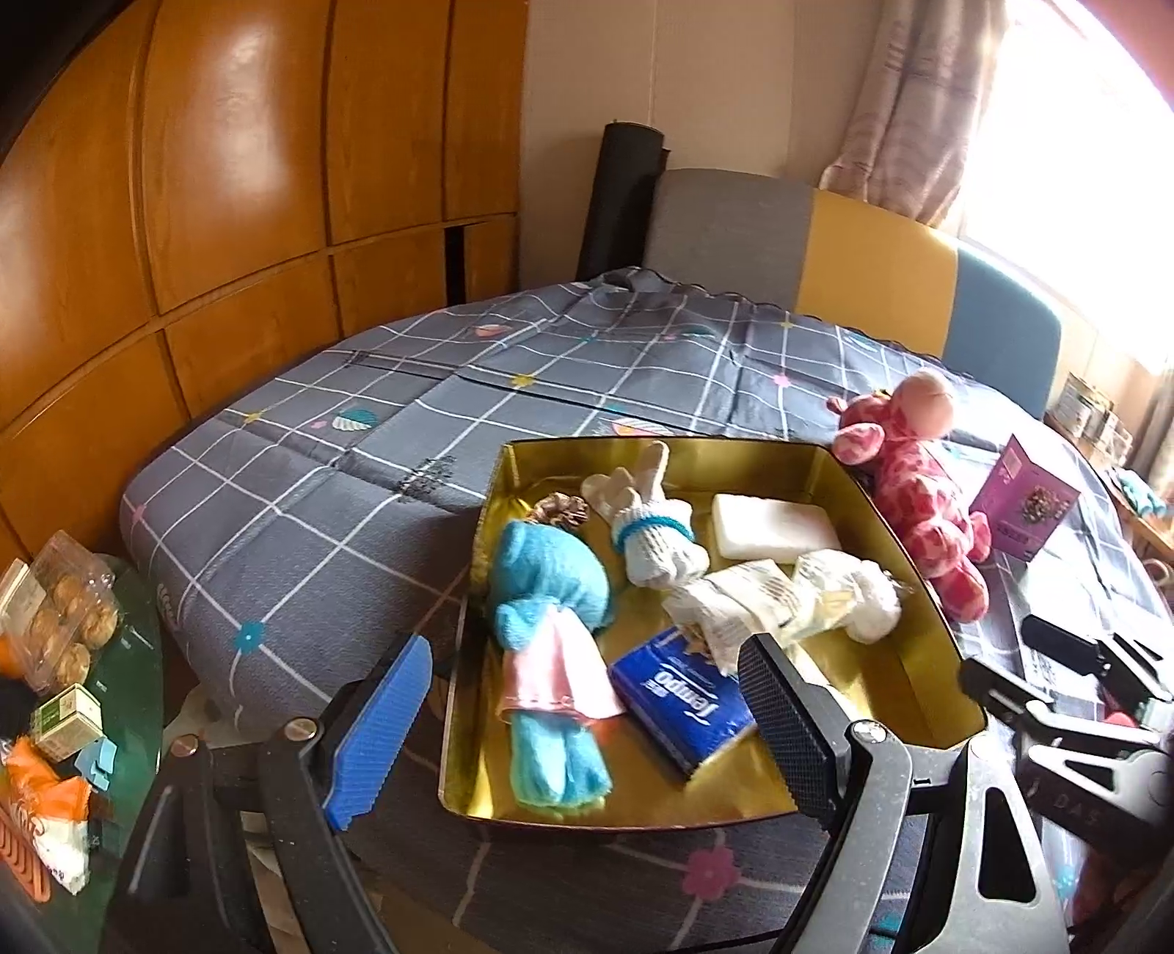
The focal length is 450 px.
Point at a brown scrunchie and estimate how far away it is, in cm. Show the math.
Pixel: (560, 507)
Edges: (535, 504), (588, 517)
Apparent size = sqrt((588 - 535)^2 + (517 - 504)^2) = 55 px
Physical size: about 4.0 cm
Depth = focal length * physical size / apparent size = 450 * 4.0 / 55 = 32.7 cm
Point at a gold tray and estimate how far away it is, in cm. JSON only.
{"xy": [874, 536], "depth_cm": 27.8}
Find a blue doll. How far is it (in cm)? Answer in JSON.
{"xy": [547, 609], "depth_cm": 21.9}
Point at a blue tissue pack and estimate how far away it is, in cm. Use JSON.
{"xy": [682, 696], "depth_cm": 20.6}
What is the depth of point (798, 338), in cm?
68.7
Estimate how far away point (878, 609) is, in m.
0.225
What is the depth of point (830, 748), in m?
0.064
